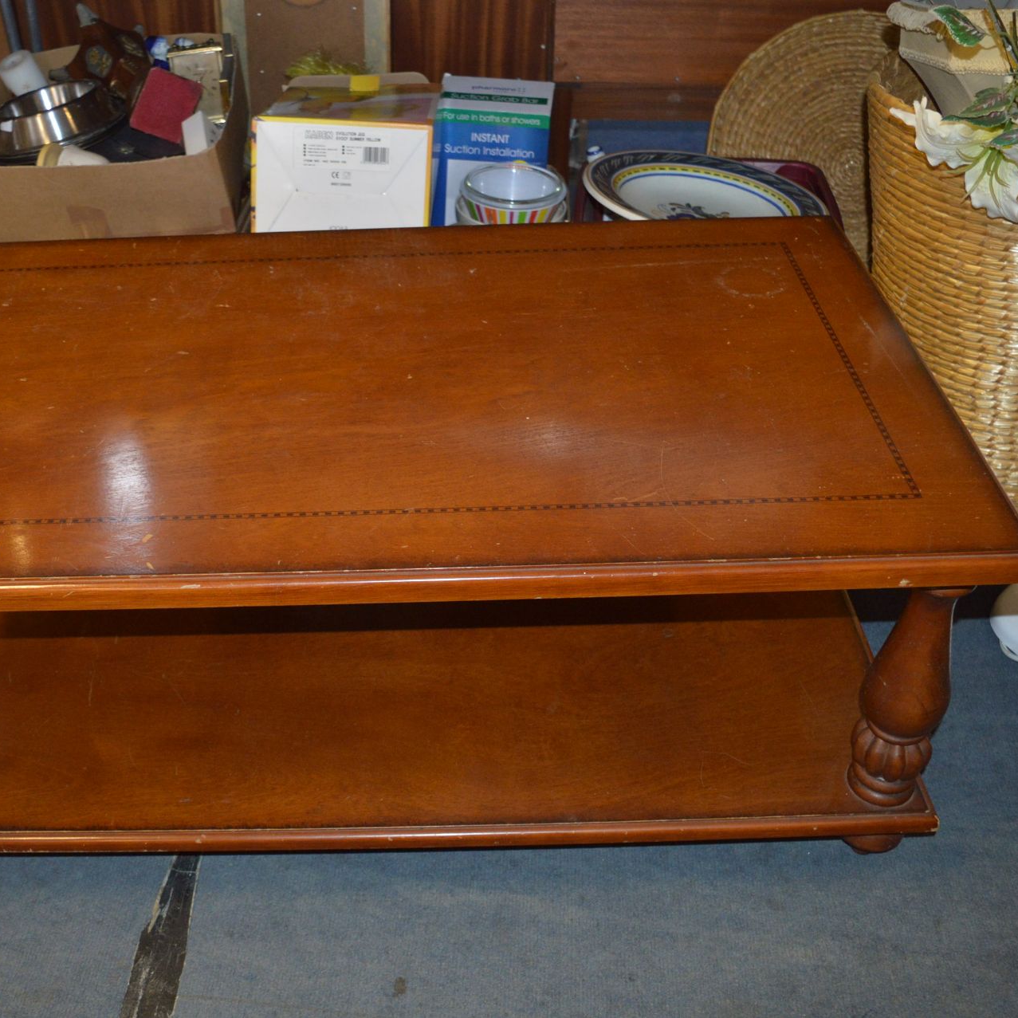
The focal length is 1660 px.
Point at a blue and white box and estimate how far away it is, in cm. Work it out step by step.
Position in the image: (485, 132)
Opposite edges: (430, 224), (536, 81)
Apparent size = √((536 - 430)² + (224 - 81)²) = 178 px
Physical size ≈ 22.3 cm
Distance from the camera = focal length × physical size / apparent size = 1660 × 22.3 / 178 = 208.0 cm
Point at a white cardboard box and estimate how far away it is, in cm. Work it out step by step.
Position in the image: (343, 158)
Opposite edges: (249, 186), (432, 131)
Apparent size = √((432 - 249)² + (186 - 131)²) = 191 px
Physical size ≈ 22.9 cm
Distance from the camera = focal length × physical size / apparent size = 1660 × 22.9 / 191 = 199.0 cm
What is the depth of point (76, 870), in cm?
167.1
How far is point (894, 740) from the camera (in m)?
1.55
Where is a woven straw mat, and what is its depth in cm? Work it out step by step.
Position in the image: (808, 106)
Opposite edges: (818, 17), (860, 256)
Apparent size = √((860 - 818)² + (256 - 17)²) = 243 px
Physical size ≈ 32.7 cm
Distance from the camera = focal length × physical size / apparent size = 1660 × 32.7 / 243 = 223.4 cm
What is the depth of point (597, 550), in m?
1.42
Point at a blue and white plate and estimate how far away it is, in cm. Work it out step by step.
Position in the image: (693, 187)
Opposite edges: (583, 178), (822, 202)
Apparent size = √((822 - 583)² + (202 - 178)²) = 240 px
Physical size ≈ 29.3 cm
Distance from the camera = focal length × physical size / apparent size = 1660 × 29.3 / 240 = 202.7 cm
